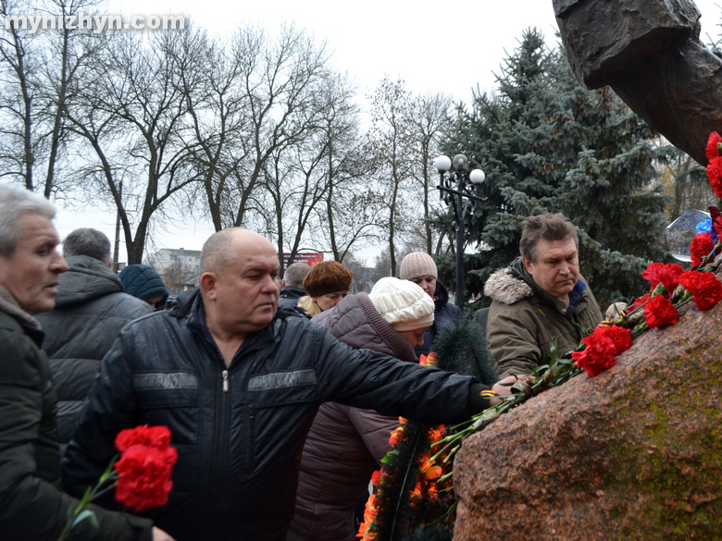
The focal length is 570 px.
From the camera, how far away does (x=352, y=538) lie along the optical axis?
2.53 m

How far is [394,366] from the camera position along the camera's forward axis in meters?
1.95

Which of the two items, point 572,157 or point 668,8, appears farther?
point 572,157

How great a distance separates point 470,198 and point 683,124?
31.2 feet

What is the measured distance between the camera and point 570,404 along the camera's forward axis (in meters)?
1.33

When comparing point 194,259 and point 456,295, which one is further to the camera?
point 194,259

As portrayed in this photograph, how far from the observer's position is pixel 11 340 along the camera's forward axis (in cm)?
129

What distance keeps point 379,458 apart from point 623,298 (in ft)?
27.5

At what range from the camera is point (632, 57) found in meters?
1.94

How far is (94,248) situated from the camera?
306 centimetres

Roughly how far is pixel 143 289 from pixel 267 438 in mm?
2851

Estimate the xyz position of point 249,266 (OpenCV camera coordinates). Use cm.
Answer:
(-38, -1, 191)

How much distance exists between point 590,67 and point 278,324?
1.43 m

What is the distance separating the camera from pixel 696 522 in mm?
1186

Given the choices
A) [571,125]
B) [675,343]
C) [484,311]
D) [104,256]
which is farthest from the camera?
[571,125]

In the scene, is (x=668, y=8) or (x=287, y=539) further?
(x=287, y=539)

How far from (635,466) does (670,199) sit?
34.5 feet

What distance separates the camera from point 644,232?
10.5 meters

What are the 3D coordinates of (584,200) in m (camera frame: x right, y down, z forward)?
(4.06, -1.28, 10.33)

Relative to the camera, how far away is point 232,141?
17.9 m

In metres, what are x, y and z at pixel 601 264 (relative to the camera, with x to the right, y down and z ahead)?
(4.15, -0.11, 9.83)

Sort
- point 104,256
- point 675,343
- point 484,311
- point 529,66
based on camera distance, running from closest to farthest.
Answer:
point 675,343, point 104,256, point 484,311, point 529,66

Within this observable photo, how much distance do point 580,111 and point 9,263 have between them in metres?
11.0
